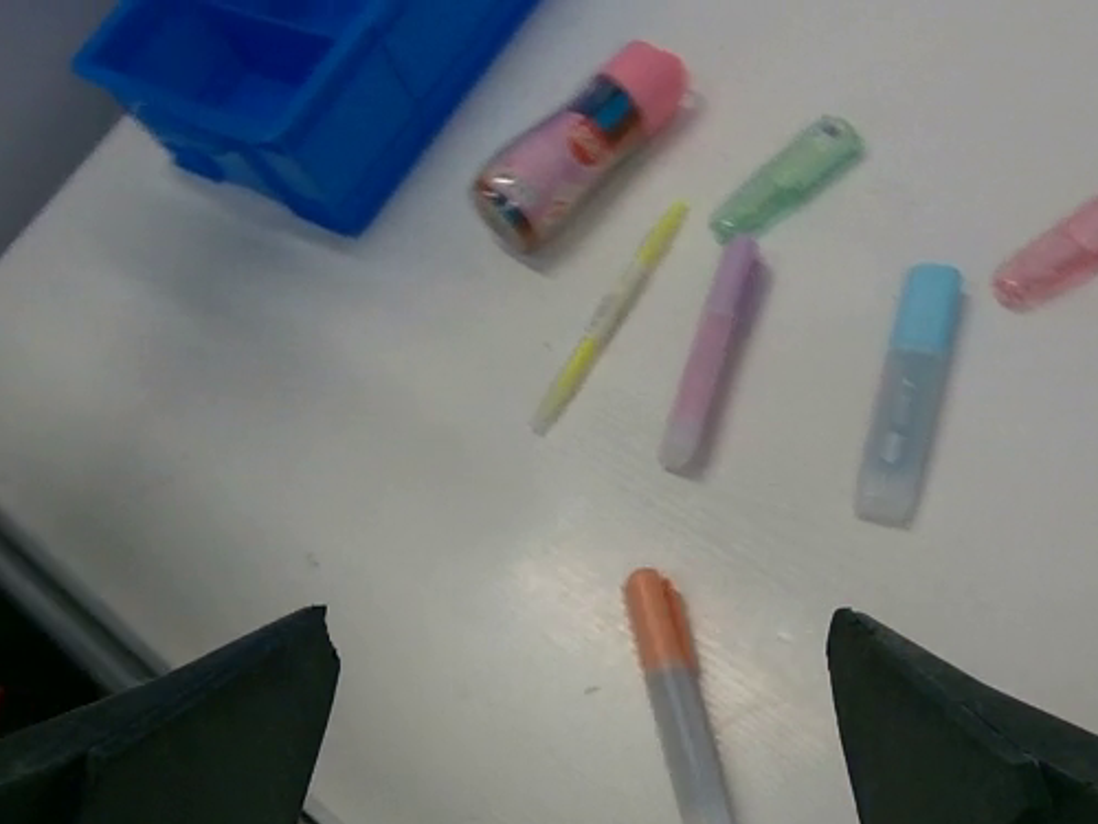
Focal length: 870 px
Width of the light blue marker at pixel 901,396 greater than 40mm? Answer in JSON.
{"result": false}
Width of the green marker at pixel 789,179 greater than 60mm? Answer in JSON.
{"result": false}
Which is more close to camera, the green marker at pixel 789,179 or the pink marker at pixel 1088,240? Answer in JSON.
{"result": "pink marker"}
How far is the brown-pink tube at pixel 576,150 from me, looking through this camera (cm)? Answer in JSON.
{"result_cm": 43.3}
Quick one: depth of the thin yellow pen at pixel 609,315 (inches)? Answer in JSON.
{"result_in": 16.7}
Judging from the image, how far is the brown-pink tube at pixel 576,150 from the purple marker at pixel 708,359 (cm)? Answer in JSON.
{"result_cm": 13.7}
